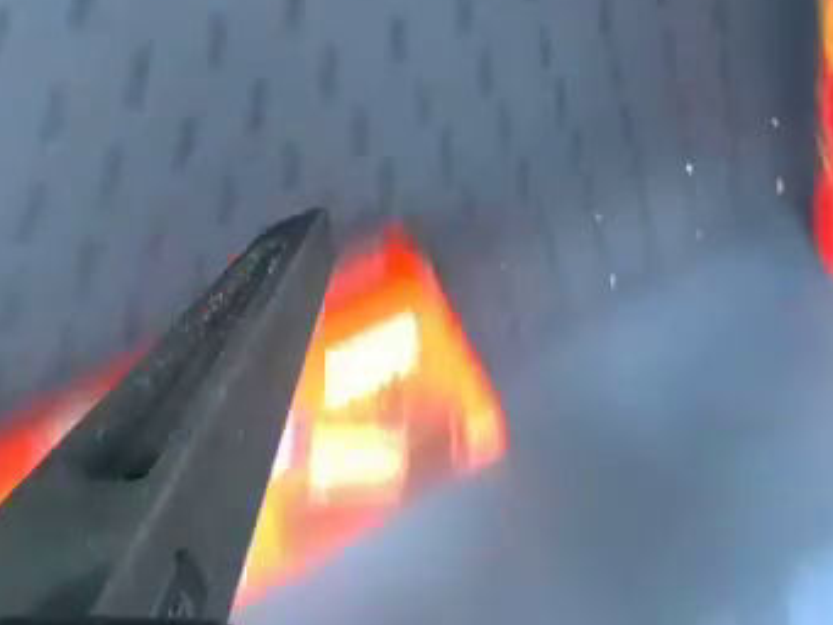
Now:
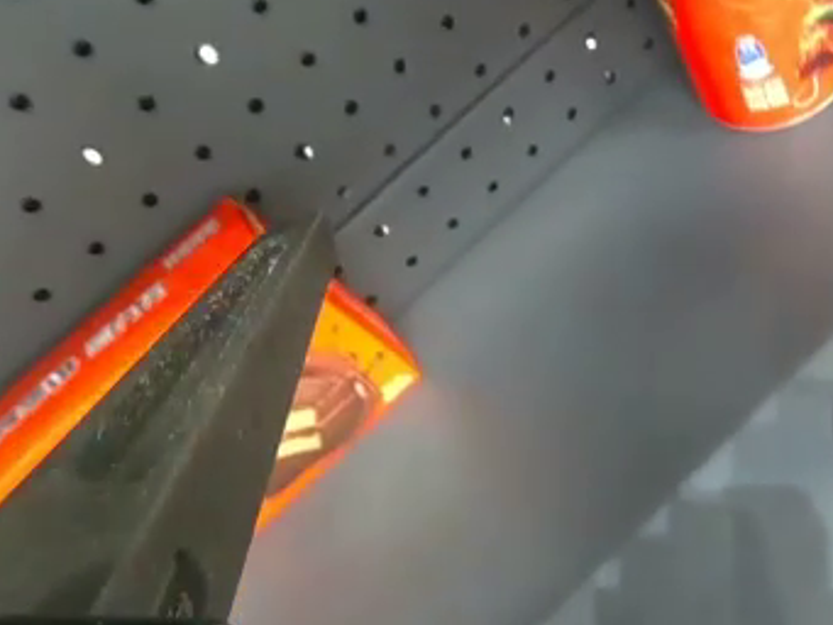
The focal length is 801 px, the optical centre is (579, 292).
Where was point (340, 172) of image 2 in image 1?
[493, 225]
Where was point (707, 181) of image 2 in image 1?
[813, 318]
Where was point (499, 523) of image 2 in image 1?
[570, 597]
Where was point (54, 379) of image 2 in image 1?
hidden
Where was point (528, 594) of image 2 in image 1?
out of view
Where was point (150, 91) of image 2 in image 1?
[370, 118]
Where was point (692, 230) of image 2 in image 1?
[795, 361]
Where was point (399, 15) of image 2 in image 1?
[594, 103]
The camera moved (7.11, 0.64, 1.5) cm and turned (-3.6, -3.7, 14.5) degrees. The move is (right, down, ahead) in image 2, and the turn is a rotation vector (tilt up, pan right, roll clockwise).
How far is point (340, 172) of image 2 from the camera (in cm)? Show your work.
Match in image 1: (493, 225)
Lens distortion: small
Corrected for the turn = (493, 225) rotated by (3.6, 3.7, -14.5) degrees = (524, 192)
Parallax in x = 524 − 340 = 184 px
Pixels from centre = 524 − 579 = -55 px
Depth = (focal length × move right − pixels from centre × move ahead) / parallax = (801 × 7.11 − (-55) × 1.5) / 184 = (5695.11 − (-82.5)) / 184 = 5777.61 / 184 = 31.4 cm
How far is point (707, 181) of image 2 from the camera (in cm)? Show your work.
Match in image 1: (813, 318)
Lens distortion: small
Corrected for the turn = (813, 318) rotated by (3.6, 3.7, -14.5) degrees = (863, 201)
Parallax in x = 863 − 707 = 156 px
Pixels from centre = 863 − 579 = 284 px
Depth = (focal length × move right − pixels from centre × move ahead) / parallax = (801 × 7.11 − 284 × 1.5) / 156 = (5695.11 − 426) / 156 = 5269.11 / 156 = 33.8 cm
